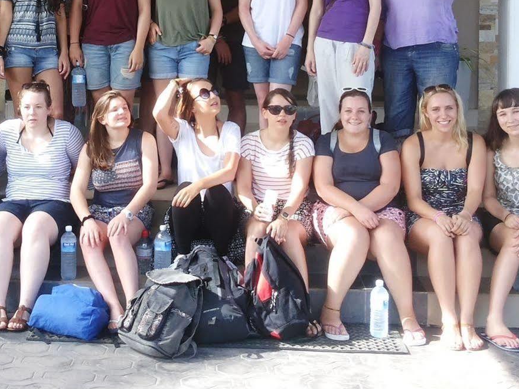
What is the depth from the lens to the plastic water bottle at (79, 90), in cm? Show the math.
Edge pixels: (77, 66), (79, 108)
Actual size across the line of sight ≈ 21.7 cm
Size in pixels = √((79 - 77)² + (108 - 66)²) = 42 px
Focal length ≈ 990 px
Depth = focal length × actual size / size in pixels = 990 × 21.7 / 42 = 511.5 cm
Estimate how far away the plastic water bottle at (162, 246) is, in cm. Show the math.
Edge pixels: (163, 223), (163, 268)
Actual size across the line of sight ≈ 19.6 cm
Size in pixels = 268 - 223 = 45 px
Depth = focal length × actual size / size in pixels = 990 × 19.6 / 45 = 431.2 cm
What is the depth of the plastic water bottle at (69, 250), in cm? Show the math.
Edge pixels: (68, 225), (68, 282)
Actual size across the line of sight ≈ 25.0 cm
Size in pixels = 282 - 225 = 57 px
Depth = focal length × actual size / size in pixels = 990 × 25.0 / 57 = 434.2 cm
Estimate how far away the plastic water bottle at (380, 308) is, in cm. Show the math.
Edge pixels: (380, 279), (379, 339)
Actual size across the line of sight ≈ 24.9 cm
Size in pixels = √((380 - 379)² + (339 - 279)²) = 60 px
Depth = focal length × actual size / size in pixels = 990 × 24.9 / 60 = 410.9 cm
